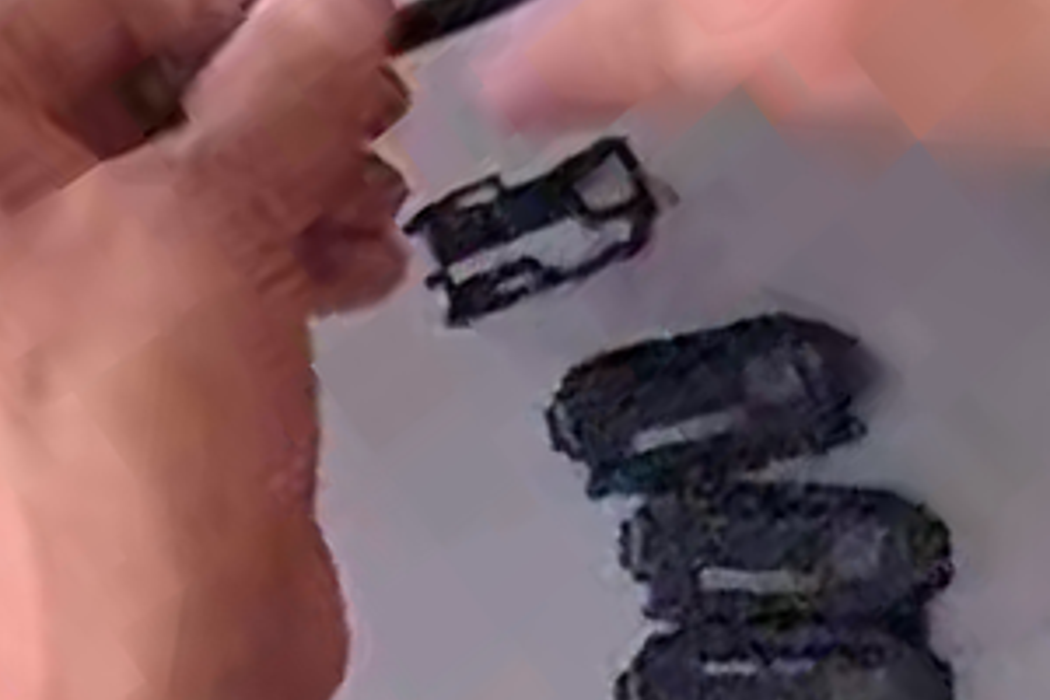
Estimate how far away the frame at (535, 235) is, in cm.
34.4
